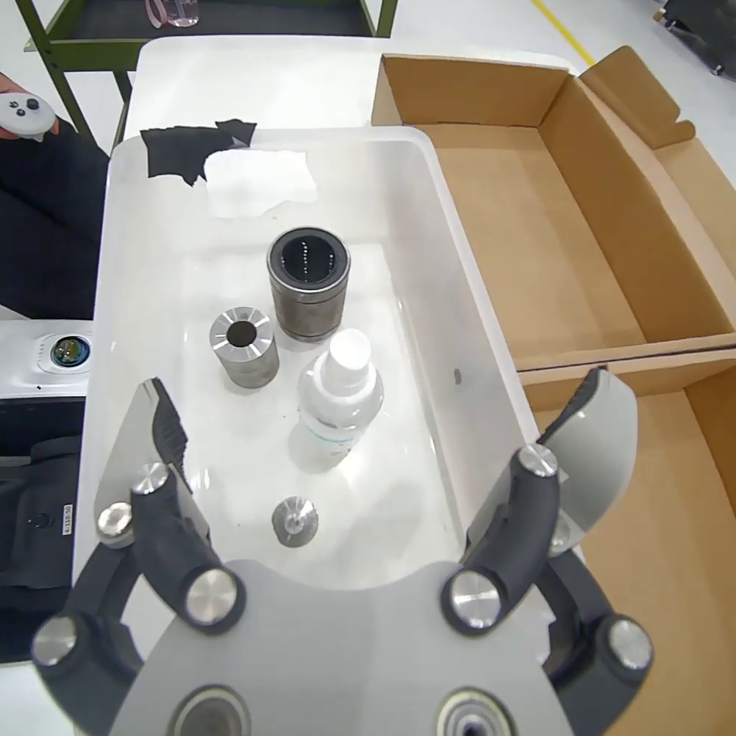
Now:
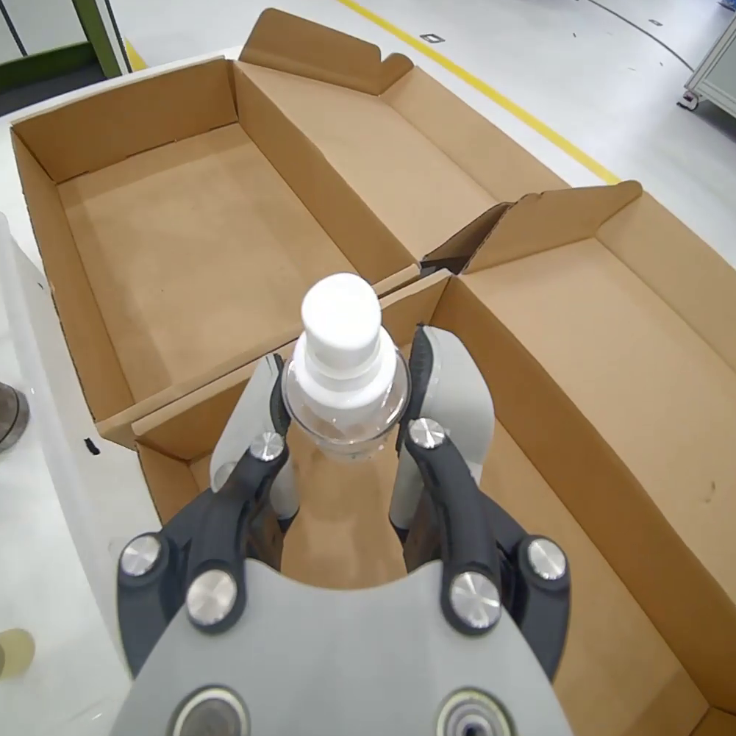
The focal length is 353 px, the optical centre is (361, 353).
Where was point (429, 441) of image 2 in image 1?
moved
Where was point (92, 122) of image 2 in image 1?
[439, 82]
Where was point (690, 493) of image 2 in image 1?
out of view
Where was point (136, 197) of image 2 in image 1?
[445, 163]
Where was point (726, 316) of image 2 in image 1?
out of view
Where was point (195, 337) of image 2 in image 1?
hidden
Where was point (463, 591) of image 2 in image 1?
on the gripper
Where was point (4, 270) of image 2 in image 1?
[441, 200]
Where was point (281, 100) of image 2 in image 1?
[617, 132]
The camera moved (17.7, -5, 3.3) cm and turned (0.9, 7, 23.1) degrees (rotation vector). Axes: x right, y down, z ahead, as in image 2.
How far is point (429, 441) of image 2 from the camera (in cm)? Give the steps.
In image 1: it moved, so can't triangulate
Estimated depth: about 8.7 cm
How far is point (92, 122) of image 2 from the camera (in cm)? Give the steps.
In image 1: (439, 82)
Lens distortion: too large to triangulate
Estimated depth: about 31.2 cm
